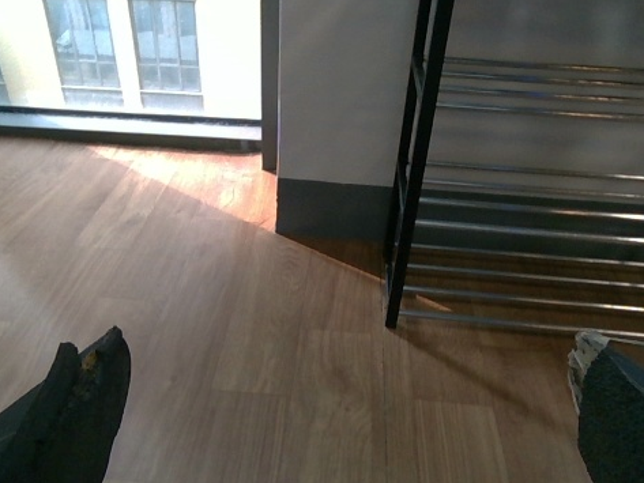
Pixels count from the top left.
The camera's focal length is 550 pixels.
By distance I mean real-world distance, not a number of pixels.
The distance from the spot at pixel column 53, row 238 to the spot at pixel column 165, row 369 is 415 mm.
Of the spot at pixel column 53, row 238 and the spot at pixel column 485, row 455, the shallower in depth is the spot at pixel column 485, row 455.
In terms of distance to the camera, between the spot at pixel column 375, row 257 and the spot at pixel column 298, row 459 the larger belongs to the spot at pixel column 375, row 257.
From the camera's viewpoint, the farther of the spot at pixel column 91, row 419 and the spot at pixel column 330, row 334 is the spot at pixel column 330, row 334.
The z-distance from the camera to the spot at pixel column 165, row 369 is 738 mm.
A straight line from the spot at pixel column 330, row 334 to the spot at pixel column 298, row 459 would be 208 mm long.
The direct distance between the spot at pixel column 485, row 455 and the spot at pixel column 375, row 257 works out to 404 mm.
